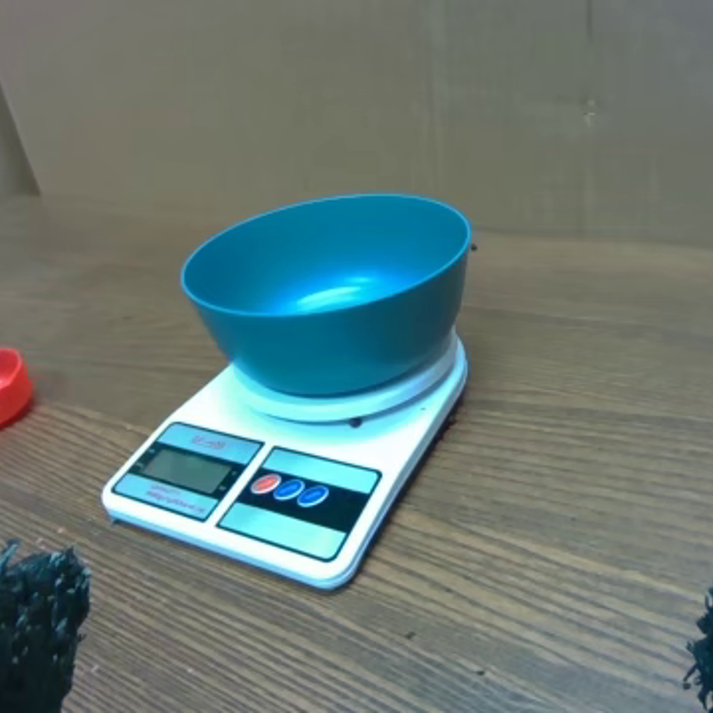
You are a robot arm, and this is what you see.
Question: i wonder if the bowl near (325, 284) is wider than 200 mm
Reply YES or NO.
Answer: NO

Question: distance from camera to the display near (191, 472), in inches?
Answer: ~13.7 in

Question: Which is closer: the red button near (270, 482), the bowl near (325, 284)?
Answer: the red button

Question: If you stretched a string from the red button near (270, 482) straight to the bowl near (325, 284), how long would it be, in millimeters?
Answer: ~168 mm

